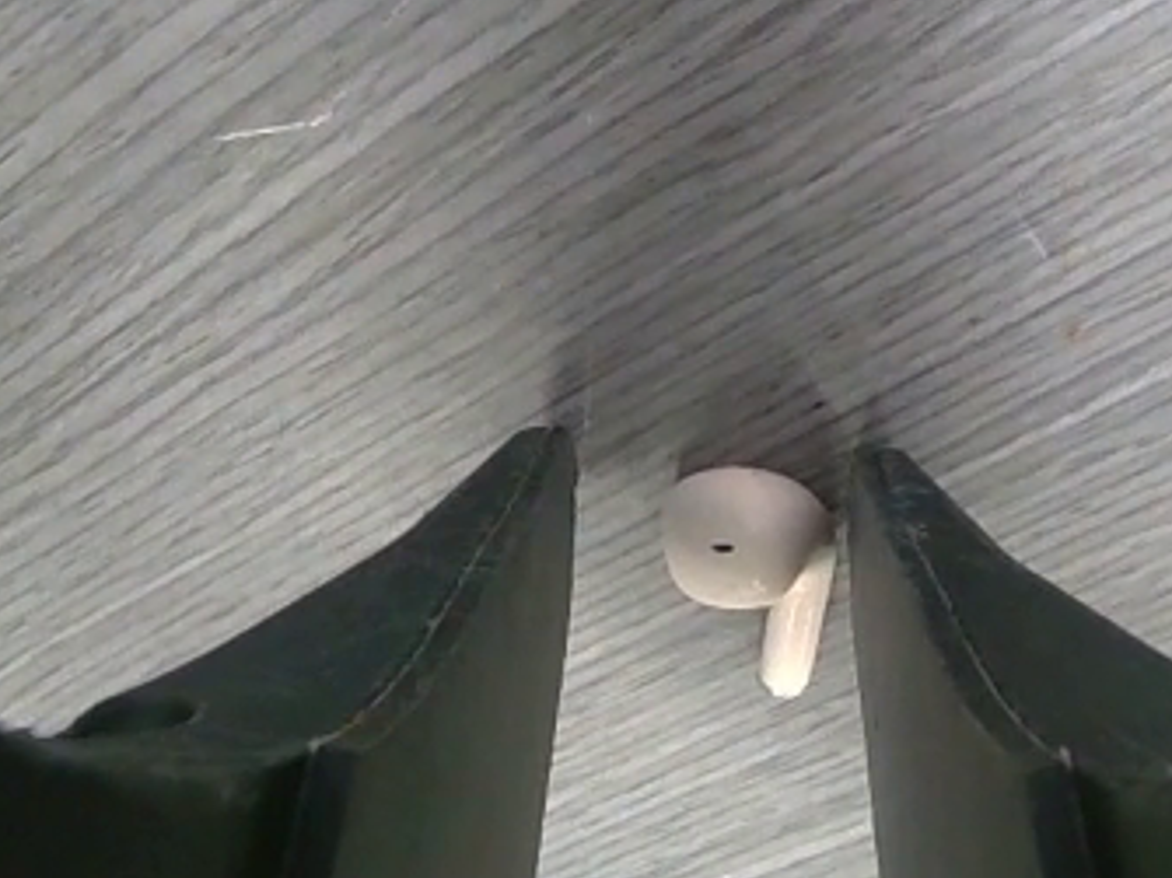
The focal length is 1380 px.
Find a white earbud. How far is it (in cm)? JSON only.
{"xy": [743, 529], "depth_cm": 14.7}
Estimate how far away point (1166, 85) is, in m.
0.129
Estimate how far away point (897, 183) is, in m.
0.136
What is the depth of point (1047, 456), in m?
0.148
